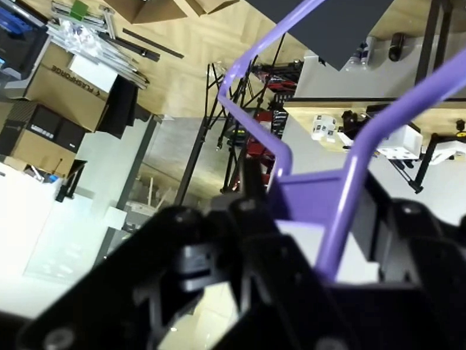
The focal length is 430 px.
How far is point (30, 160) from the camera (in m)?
3.572
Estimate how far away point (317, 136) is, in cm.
200.9
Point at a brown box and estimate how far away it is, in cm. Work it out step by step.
Pixel: (55, 86)
Edge pixels: (49, 108), (71, 55)
Apparent size = √((71 − 49)² + (108 − 55)²) = 57 px
Actual size ≈ 52.4 cm
Depth = focal length × actual size ÷ apparent size = 430 × 52.4 ÷ 57 = 395.3 cm
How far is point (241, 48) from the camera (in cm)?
317.0
